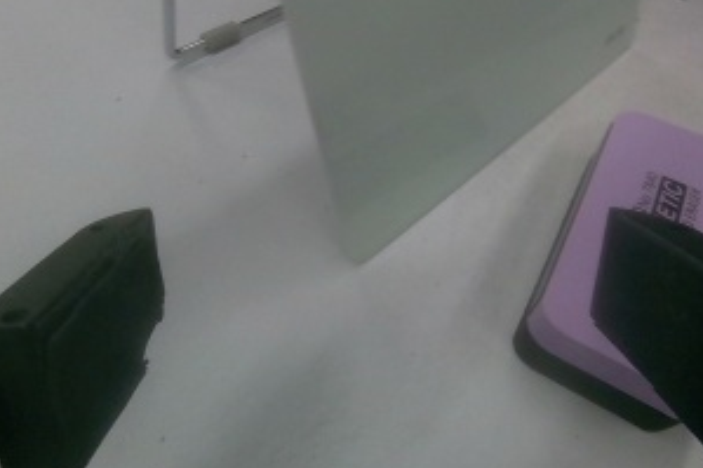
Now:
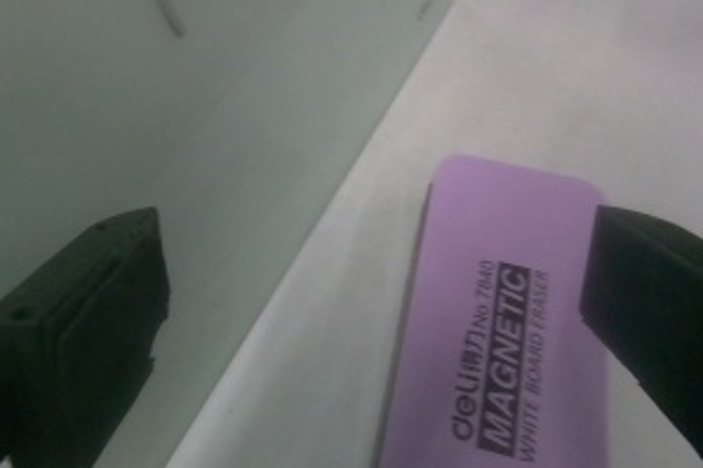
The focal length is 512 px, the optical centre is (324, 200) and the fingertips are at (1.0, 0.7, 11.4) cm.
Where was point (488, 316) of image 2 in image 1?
[651, 202]
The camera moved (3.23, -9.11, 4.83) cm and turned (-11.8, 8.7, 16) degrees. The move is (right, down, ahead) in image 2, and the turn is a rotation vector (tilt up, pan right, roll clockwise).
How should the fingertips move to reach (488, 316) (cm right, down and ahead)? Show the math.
In image 1: (651, 202)
Lens distortion: small
With the camera's turn undone = (651, 202) rotated by (11.8, -8.7, -16) degrees = (535, 23)
Disparity in y = 23 - 316 = -293 px
Pixels from centre = 23 - 200 = -177 px
Depth = (focal length * move down - pixels from centre * move ahead) / disparity = (512 * (-9.11) - (-177) * 4.83) / (-293) = (-4664.32 - (-854.91)) / (-293) = -3809.41 / (-293) = 13.0 cm
Right of the camera = (x - centre x) * depth / focal length = (488 - 324) * 13.0 / 512 = 4.2 cm
Down from the camera = (y - centre y) * depth / focal length = (316 - 200) * 13.0 / 512 = 2.9 cm
Offset = (right, down, depth) - fingertips = (4.2, 2.9, 13.0) - (1.0, 0.7, 11.4) = (3.2, 2.2, 1.6) cm
Would closing now pinch that exact spot? no
